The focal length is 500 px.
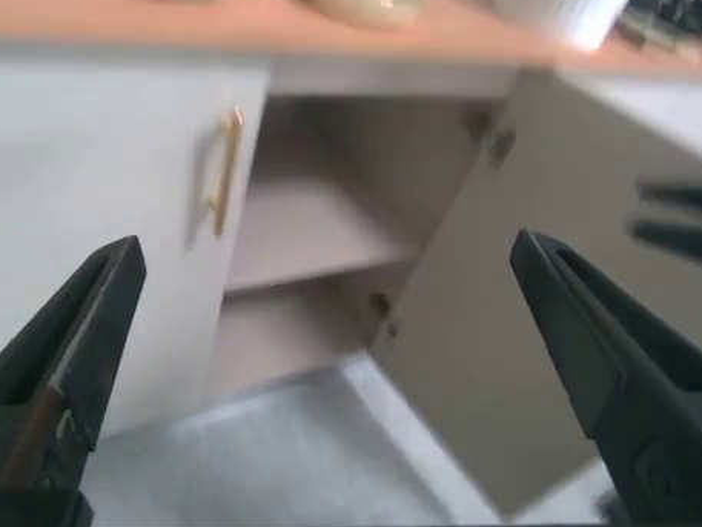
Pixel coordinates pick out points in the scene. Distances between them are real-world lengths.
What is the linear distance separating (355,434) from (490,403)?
0.319 metres

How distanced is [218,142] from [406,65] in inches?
8.02

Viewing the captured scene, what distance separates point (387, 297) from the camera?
37.56 inches

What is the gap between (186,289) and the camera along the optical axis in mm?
602

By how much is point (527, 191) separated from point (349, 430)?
607 mm

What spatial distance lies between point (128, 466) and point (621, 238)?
831mm

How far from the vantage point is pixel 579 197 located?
66.4cm

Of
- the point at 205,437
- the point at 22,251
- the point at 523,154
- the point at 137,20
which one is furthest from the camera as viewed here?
the point at 205,437

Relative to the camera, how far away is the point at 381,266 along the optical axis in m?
0.953

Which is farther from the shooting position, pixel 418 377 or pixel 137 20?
pixel 418 377

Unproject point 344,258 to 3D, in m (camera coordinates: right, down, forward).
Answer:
(-0.012, -0.007, 0.788)

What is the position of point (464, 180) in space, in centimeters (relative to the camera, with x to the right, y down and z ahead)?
(16.7, -12.4, 77.2)

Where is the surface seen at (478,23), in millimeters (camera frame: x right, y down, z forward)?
(154, -294, 636)

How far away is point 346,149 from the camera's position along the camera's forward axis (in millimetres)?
1011

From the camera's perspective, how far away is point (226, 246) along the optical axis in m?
0.585

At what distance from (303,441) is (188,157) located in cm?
69.9

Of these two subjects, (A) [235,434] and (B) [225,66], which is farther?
(A) [235,434]

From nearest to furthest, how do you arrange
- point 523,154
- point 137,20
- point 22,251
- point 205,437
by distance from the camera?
point 137,20, point 22,251, point 523,154, point 205,437

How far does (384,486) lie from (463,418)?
226 mm

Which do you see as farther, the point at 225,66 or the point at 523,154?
the point at 523,154

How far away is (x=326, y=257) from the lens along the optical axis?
777 mm

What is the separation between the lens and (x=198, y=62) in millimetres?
394

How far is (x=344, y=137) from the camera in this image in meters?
1.010
